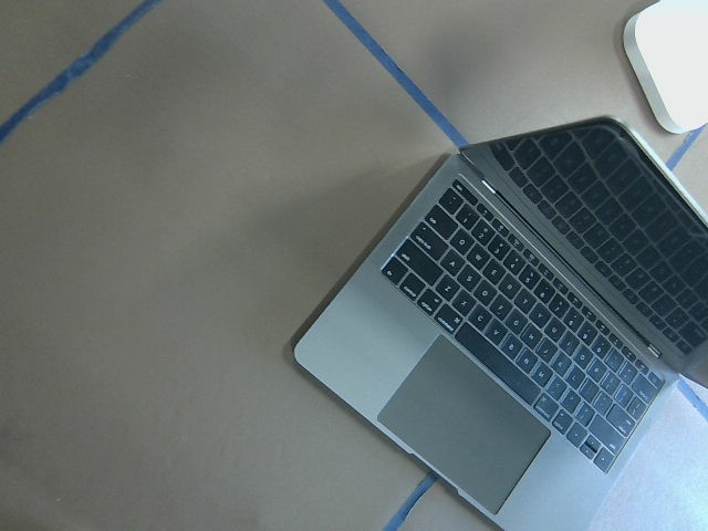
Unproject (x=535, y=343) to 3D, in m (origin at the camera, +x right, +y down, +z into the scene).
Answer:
(0.155, 0.064, 0.440)

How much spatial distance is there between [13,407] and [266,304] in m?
0.18

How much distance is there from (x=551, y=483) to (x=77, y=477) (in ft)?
1.22

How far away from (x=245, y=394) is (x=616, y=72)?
0.43 meters

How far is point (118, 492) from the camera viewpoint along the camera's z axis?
1.155ft

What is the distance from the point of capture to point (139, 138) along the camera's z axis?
0.36 metres

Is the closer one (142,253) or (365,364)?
(142,253)

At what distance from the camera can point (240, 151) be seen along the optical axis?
37.8 centimetres

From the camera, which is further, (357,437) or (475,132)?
(475,132)

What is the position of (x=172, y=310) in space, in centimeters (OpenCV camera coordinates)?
(-12.9, 3.0, 36.4)

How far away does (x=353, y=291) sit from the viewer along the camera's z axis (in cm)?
39.7

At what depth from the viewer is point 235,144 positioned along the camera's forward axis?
0.38m

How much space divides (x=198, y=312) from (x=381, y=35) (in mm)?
257

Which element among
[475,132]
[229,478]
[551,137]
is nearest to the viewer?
[551,137]

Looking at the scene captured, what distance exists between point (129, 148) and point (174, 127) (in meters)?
0.03

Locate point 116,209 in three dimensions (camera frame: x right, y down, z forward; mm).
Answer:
(-164, -41, 355)

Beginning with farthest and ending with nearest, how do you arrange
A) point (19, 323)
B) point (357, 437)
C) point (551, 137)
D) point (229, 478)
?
point (357, 437) > point (229, 478) > point (19, 323) > point (551, 137)

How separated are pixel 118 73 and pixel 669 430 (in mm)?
557

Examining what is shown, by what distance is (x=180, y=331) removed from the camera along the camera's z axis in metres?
0.36

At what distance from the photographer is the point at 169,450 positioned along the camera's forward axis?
14.24 inches

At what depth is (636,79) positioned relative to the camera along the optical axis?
18.87 inches

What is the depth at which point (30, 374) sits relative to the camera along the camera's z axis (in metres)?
0.34

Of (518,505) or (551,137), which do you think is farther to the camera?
(518,505)
